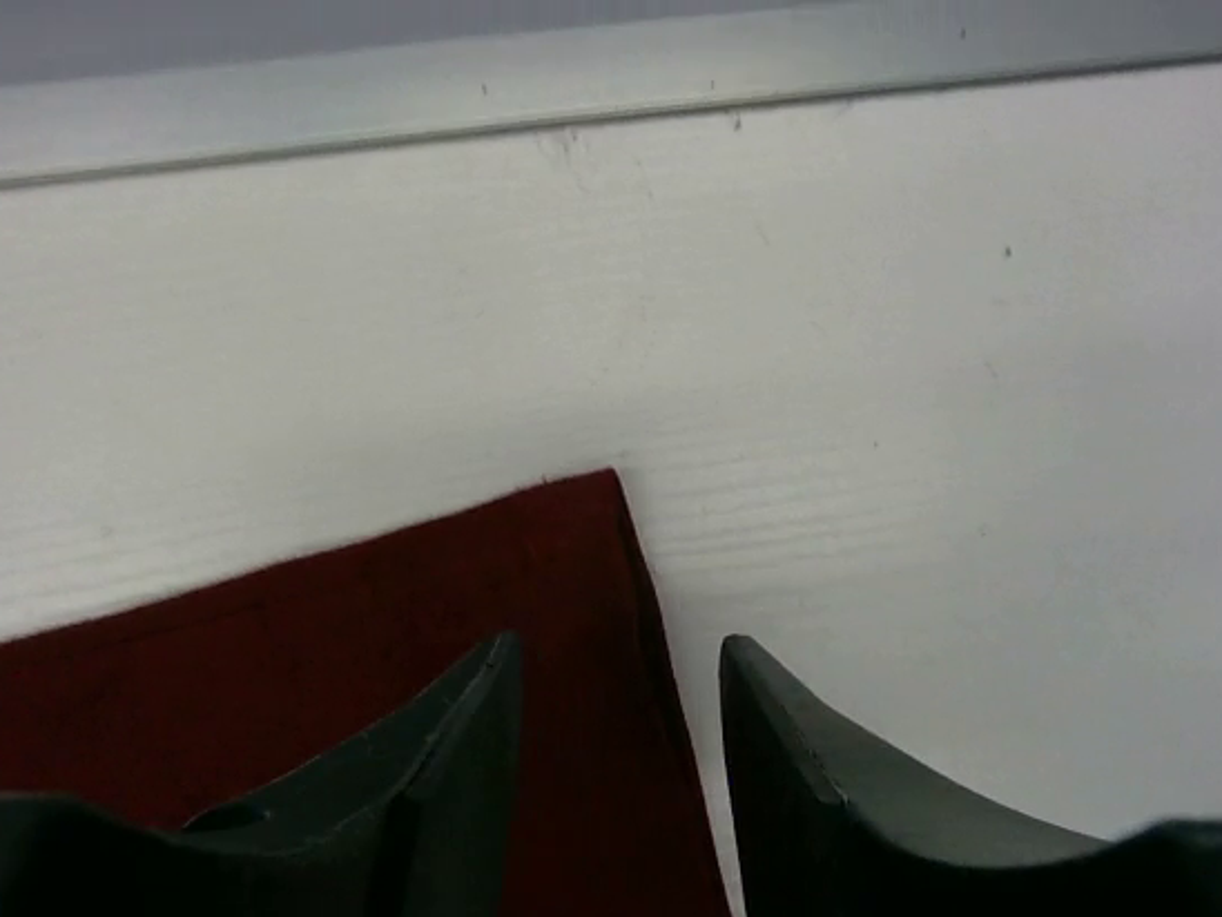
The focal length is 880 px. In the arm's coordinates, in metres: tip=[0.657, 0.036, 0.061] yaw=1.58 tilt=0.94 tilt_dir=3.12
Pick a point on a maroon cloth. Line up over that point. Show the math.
Maroon cloth: pixel (159, 708)
Going straight down, the gripper lands at: (613, 645)
Offset right in the picture: about -0.092 m
Offset up in the picture: about -0.012 m
Picture right, in the arm's axes = (cos(yaw), sin(yaw)) = (cos(1.58), sin(1.58)) = (-0.009, 1.000)
Picture up, in the arm's axes = (-sin(yaw), cos(yaw)) = (-1.000, -0.009)
Move = offset right * picture right + offset up * picture up = -0.092 * (-0.009, 1.000) + (-0.012) * (-1.000, -0.009) = (0.013, -0.092) m
Goal = tip + move = (0.657, 0.036) + (0.013, -0.092) = (0.670, -0.056) m
Distance to move = sqrt(0.013^2 + (-0.092)^2) = 0.093 m
Lined up before the move (within 0.02 m)? 0.093 >= 0.02, so no
